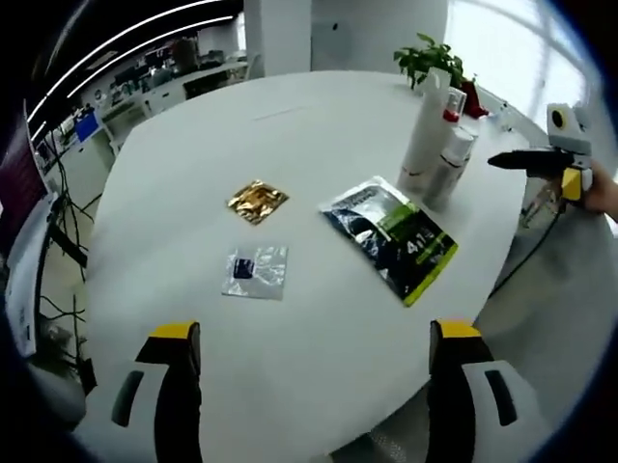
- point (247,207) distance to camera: 26.2cm
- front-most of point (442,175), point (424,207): Point (442,175)
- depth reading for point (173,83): 153.3cm
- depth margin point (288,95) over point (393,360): 41.9cm
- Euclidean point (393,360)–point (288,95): 72.6cm
